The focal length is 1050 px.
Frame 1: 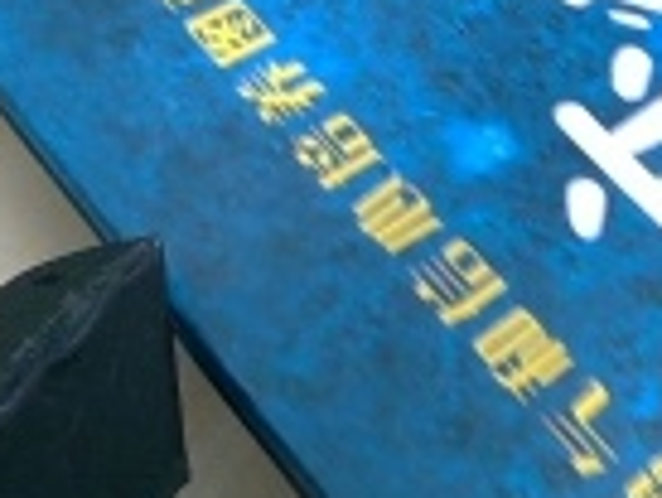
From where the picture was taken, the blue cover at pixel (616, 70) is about 11 cm away.
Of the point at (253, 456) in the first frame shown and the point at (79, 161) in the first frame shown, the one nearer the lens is the point at (79, 161) in the first frame shown.
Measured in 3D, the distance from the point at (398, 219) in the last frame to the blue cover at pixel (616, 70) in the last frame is 3 cm.
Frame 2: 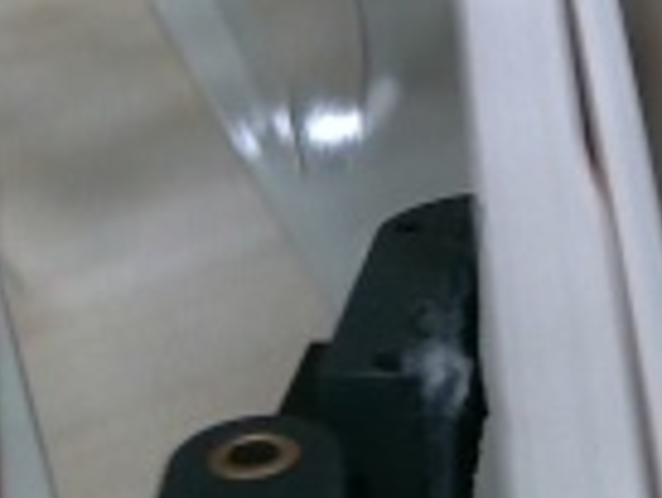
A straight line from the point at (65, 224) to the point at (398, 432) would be 15 cm long.
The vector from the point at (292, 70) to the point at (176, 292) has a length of 5 cm.
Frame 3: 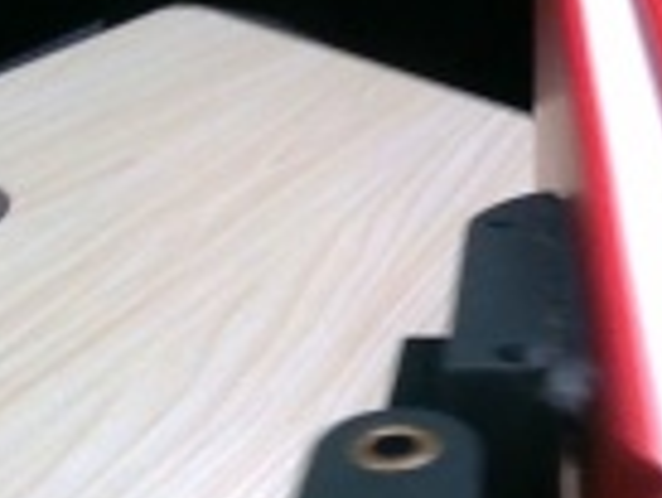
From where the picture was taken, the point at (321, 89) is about 62 cm away.
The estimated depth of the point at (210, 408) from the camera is 40 cm.
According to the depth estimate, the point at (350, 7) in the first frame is 12 cm from the camera.
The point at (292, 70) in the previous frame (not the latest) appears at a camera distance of 22 cm.
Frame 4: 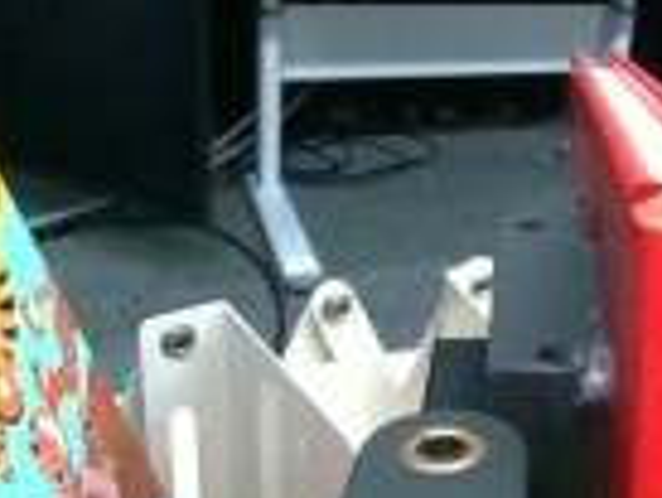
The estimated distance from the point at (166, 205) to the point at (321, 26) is 48 cm.
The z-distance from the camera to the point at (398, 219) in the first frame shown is 10 cm.
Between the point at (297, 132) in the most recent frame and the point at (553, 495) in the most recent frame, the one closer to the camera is the point at (553, 495) in the most recent frame.
